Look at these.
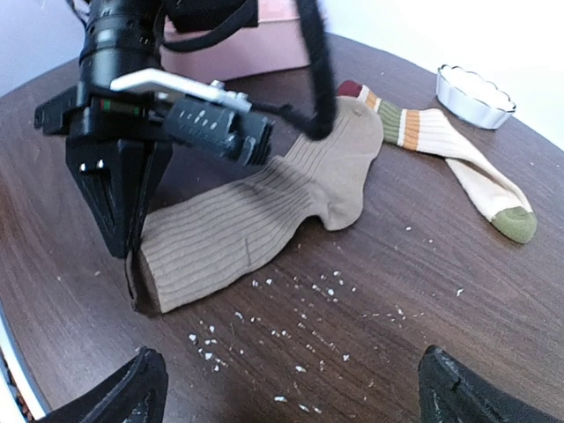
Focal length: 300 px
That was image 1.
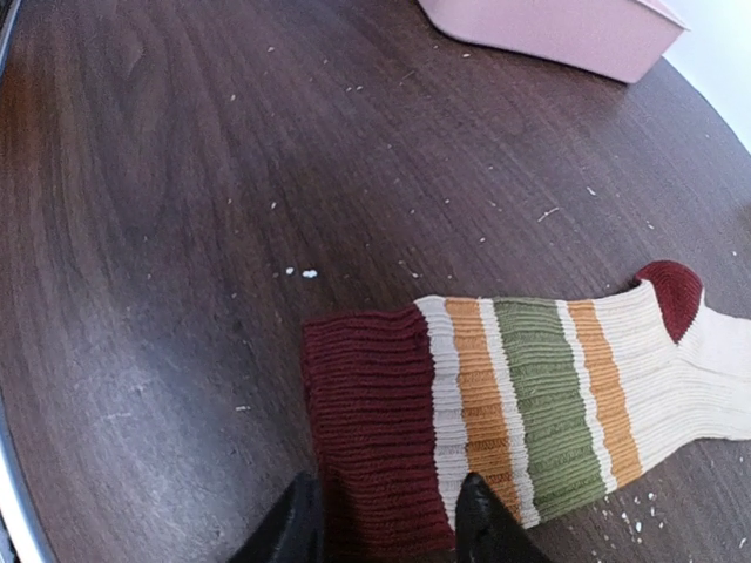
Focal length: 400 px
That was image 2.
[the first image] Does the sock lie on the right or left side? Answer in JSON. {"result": "right"}
